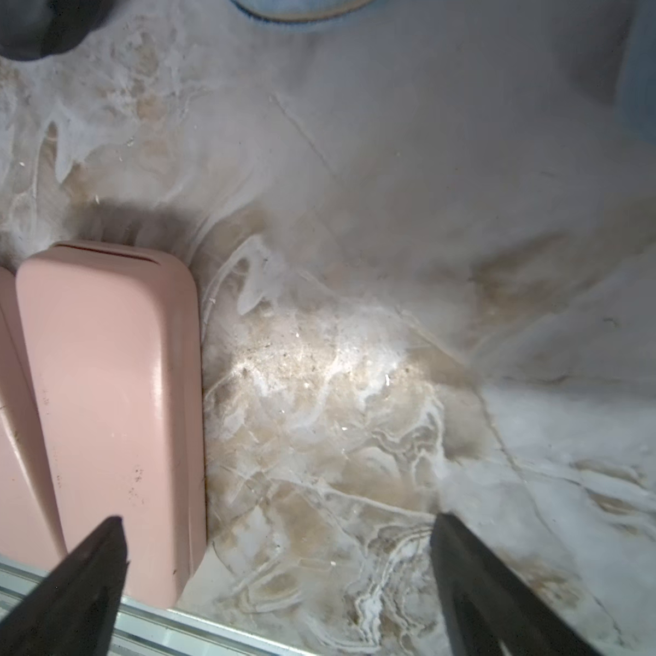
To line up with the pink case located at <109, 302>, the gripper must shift left.
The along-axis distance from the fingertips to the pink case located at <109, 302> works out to 55 mm.
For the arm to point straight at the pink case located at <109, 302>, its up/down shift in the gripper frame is 38 mm up.
